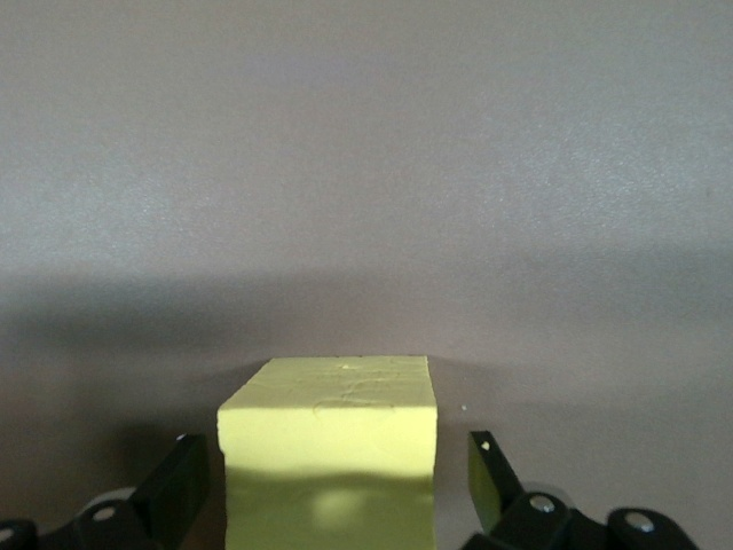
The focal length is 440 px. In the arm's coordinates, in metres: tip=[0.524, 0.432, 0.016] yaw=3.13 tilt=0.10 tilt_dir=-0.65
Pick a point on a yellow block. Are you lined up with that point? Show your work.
Yellow block: pixel (328, 434)
Spot straight below the gripper: (340, 438)
Error right in the picture ≈ 0.004 m
Error up in the picture ≈ 0.020 m
Picture right, in the arm's axes = (cos(yaw), sin(yaw)) = (cos(3.13), sin(3.13)) = (-1.000, 0.012)
Picture up, in the arm's axes = (-sin(yaw), cos(yaw)) = (-0.012, -1.000)
Move = error right · picture right + error up · picture up = 0.004 · (-1.000, 0.012) + 0.020 · (-0.012, -1.000) = (-0.004, -0.020) m
Goal = tip + move = (0.524, 0.432) + (-0.004, -0.020) = (0.520, 0.412) m
Length of the move = √((-0.004)² + (-0.020)²) = 0.02040 m
Lined up (within 0.02 m)? 0.02040 ≥ 0.02, so no
